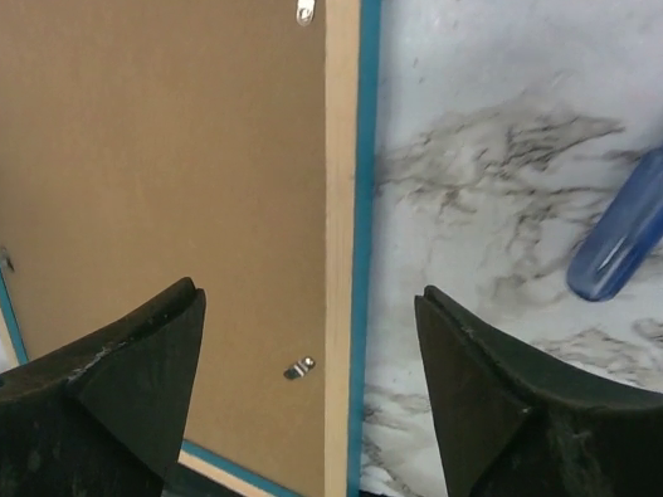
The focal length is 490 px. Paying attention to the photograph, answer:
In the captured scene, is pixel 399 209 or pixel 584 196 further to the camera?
pixel 399 209

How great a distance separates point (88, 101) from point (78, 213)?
8.1 centimetres

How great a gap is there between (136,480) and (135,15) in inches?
8.74

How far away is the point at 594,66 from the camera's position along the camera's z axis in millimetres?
167

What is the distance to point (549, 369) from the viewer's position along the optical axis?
8.2 cm

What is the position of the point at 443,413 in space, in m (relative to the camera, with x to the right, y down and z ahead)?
(0.025, 0.037, 0.113)

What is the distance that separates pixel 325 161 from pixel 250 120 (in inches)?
1.68

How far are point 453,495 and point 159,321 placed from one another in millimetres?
74

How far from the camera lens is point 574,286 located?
0.620 feet

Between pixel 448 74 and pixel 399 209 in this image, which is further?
pixel 399 209

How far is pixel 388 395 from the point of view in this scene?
0.27 m

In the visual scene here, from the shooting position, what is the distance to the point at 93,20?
9.89 inches

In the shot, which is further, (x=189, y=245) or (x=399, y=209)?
(x=189, y=245)

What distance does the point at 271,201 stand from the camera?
24.6cm

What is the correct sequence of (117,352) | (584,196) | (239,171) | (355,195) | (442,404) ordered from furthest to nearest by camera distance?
(239,171)
(355,195)
(584,196)
(442,404)
(117,352)

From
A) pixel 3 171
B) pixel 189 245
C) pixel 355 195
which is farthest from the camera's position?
pixel 3 171

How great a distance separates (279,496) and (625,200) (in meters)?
0.28

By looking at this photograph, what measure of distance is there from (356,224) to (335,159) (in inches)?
1.22

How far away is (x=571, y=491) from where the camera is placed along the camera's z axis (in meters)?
0.06

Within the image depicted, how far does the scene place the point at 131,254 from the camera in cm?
31.1

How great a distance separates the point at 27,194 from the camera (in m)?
0.34

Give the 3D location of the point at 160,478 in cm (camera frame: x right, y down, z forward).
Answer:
(-3.8, 5.1, 11.1)

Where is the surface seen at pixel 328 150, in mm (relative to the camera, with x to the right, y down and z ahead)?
(-1, -41, 206)
